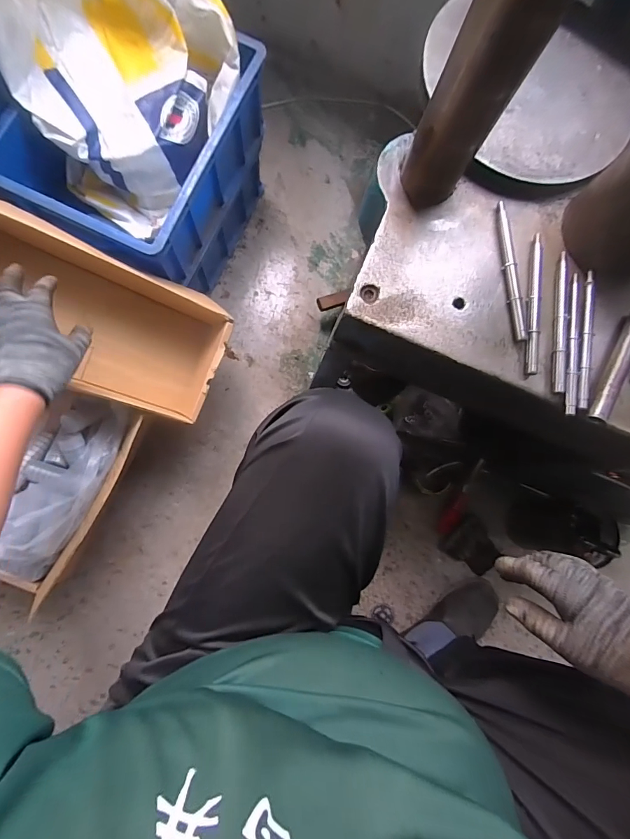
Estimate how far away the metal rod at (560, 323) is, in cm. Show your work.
Opposite edges: (563, 250), (557, 394)
Actual size ≈ 16.2 cm
Size in pixels = sqrt((563 - 557)^2 + (394 - 250)^2) = 144 px
Focal length ≈ 390 px
Depth = focal length * actual size / size in pixels = 390 * 16.2 / 144 = 43.9 cm
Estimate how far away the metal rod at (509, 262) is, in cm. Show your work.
Opposite edges: (499, 201), (520, 343)
Actual size ≈ 16.3 cm
Size in pixels = sqrt((520 - 499)^2 + (343 - 201)^2) = 144 px
Depth = focal length * actual size / size in pixels = 390 * 16.3 / 144 = 44.1 cm
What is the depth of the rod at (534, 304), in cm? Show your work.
Opposite edges: (537, 233), (530, 375)
Actual size ≈ 16.0 cm
Size in pixels = sqrt((537 - 530)^2 + (375 - 233)^2) = 142 px
Depth = focal length * actual size / size in pixels = 390 * 16.0 / 142 = 43.9 cm
